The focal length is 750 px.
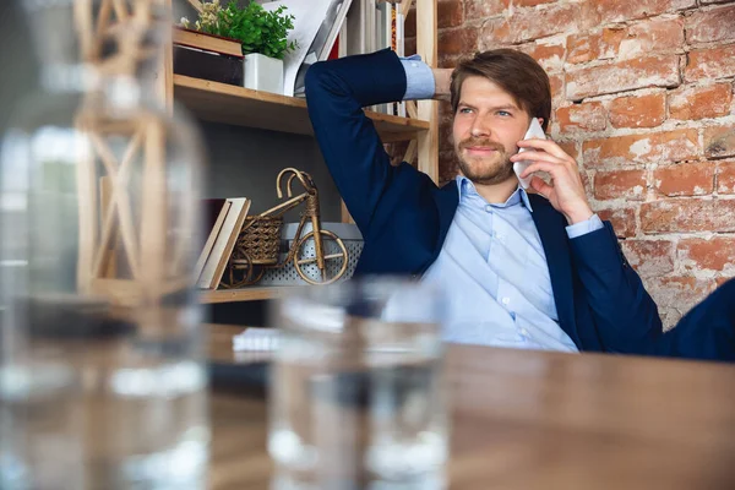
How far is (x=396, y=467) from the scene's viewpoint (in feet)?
0.86

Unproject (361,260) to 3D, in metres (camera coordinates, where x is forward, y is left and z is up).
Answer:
(1.86, 0.01, -0.04)

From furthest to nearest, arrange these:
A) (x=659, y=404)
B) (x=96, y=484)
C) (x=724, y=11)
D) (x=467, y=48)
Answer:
(x=467, y=48) > (x=724, y=11) > (x=659, y=404) > (x=96, y=484)

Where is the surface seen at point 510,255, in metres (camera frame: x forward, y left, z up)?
(1.85, -0.35, -0.03)

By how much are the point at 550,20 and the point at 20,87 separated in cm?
151

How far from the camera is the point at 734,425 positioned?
1.41 feet

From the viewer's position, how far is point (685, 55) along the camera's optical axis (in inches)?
79.7

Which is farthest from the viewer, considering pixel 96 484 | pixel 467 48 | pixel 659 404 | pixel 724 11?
pixel 467 48

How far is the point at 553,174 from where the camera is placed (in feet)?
5.95

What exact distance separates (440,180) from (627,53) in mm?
718

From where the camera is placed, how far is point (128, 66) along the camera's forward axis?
298 mm

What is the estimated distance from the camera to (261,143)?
2305 millimetres

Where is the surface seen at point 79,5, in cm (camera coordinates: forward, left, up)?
(31, 12, 10)

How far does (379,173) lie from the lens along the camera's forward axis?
1854 millimetres

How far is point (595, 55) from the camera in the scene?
2.18m

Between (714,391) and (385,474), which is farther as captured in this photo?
(714,391)

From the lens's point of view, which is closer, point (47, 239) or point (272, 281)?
point (47, 239)

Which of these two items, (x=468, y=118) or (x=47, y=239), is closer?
(x=47, y=239)

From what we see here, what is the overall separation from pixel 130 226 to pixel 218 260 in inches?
59.0

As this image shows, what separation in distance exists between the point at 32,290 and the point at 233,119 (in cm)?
190

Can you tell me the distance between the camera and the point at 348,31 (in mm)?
2182

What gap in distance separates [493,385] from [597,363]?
157mm

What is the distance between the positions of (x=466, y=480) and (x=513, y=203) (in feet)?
5.65
